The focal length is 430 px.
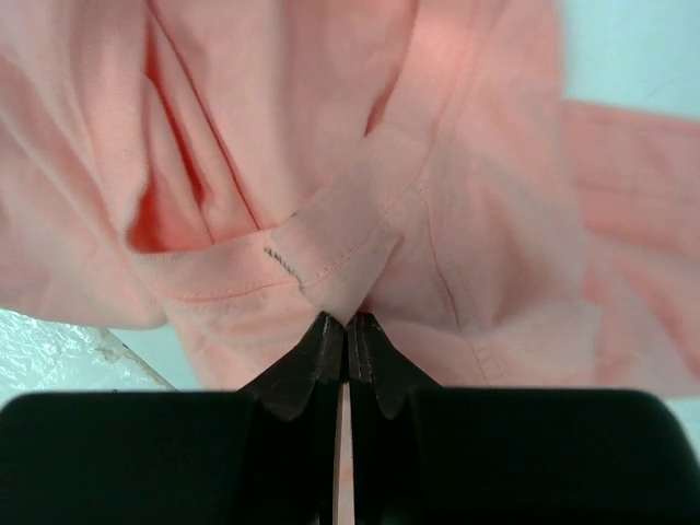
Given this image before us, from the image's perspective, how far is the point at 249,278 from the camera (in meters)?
0.156

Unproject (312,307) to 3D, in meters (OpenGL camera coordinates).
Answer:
(-0.012, -0.016, -0.150)

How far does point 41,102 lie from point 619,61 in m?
0.222

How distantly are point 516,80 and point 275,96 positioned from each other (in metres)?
0.092

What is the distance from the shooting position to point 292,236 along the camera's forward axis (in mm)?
149

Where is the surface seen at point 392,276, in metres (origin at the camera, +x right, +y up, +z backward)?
(0.019, -0.006, -0.179)

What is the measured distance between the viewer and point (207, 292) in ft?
0.513

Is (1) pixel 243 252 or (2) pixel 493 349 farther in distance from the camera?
(2) pixel 493 349

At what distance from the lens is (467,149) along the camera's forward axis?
0.169m

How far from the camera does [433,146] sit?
0.553 feet

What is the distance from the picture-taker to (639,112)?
0.538 ft

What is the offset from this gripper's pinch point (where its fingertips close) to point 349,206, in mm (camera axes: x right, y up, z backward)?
(1, 41, -14)

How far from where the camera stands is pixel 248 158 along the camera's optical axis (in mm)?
160

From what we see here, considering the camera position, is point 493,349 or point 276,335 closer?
point 276,335

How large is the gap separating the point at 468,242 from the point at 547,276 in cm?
3.9

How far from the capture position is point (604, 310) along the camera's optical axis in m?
0.192

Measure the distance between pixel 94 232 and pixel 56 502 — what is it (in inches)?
7.32

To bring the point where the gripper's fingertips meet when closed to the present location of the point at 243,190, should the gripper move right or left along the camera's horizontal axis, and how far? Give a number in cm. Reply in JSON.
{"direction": "left", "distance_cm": 3.9}

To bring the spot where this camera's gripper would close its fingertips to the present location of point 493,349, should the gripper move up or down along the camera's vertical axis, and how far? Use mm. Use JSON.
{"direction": "down", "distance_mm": 21}

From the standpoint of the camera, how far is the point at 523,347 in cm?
19.8

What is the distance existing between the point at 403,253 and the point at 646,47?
11.6 centimetres

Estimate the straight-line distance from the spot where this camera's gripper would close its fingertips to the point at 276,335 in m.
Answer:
0.029

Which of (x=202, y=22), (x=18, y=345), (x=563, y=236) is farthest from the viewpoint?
(x=18, y=345)

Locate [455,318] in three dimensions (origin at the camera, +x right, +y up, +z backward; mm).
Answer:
(49, -26, -194)

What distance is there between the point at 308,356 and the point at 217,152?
3.84 inches

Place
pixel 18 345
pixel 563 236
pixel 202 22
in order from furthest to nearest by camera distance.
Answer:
pixel 18 345 → pixel 563 236 → pixel 202 22
